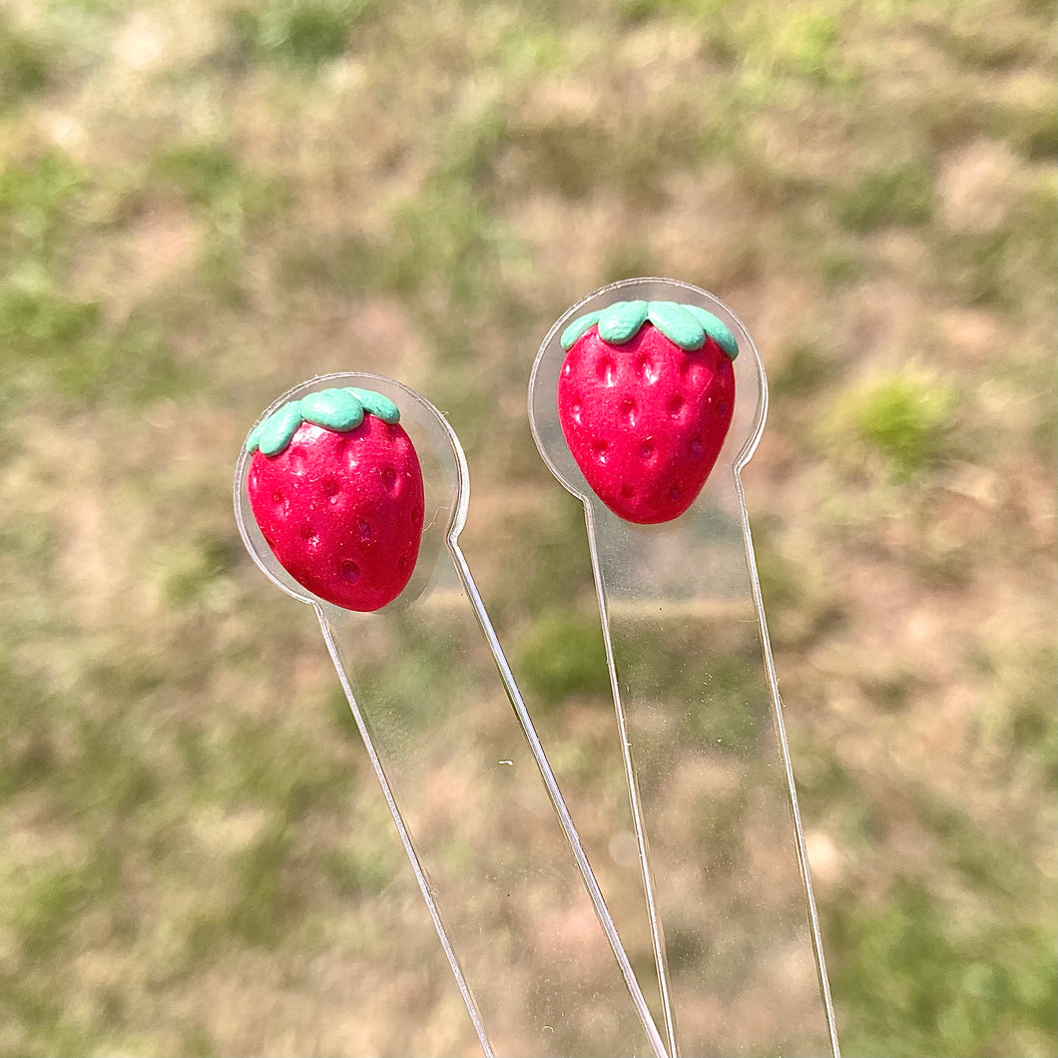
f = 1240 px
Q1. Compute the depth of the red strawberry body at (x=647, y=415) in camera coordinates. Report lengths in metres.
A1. 0.107 metres.

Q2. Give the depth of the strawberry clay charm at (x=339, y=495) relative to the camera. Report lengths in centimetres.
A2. 10.5 centimetres.

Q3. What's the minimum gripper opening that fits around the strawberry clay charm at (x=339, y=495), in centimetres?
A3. 1.5 centimetres.

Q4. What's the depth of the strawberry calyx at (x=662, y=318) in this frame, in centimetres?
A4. 10.7 centimetres.

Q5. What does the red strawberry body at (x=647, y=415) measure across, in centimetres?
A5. 1.5 centimetres.

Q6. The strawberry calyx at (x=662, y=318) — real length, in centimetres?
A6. 1.4 centimetres.

